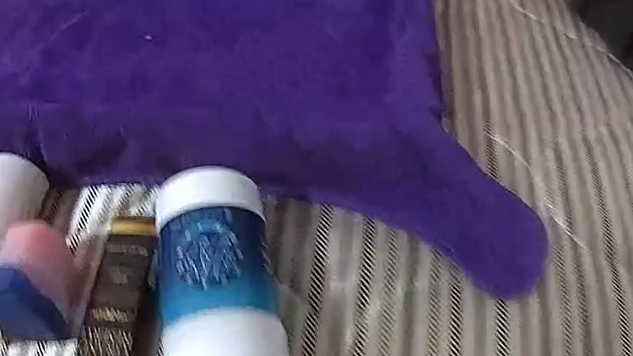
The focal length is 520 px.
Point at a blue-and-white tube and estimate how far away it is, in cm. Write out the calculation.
Pixel: (219, 293)
Edges: (157, 307), (277, 291)
Size in the image = sqrt((277 - 157)^2 + (307 - 291)^2) = 121 px
True size: about 3.5 cm
Depth = focal length * true size / size in the image = 520 * 3.5 / 121 = 15.0 cm
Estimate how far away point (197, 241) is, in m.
0.145
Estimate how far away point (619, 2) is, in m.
0.228
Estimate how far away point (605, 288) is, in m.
0.175
